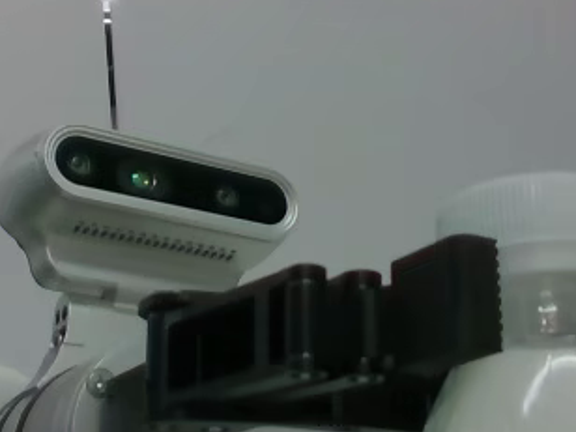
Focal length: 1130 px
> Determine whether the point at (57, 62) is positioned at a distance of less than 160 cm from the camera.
yep
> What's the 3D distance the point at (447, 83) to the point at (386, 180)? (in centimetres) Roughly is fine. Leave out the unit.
8
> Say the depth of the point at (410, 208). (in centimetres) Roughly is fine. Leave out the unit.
77
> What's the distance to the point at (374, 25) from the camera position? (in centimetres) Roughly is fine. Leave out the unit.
76
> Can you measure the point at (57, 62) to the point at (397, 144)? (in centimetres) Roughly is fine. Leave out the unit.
23
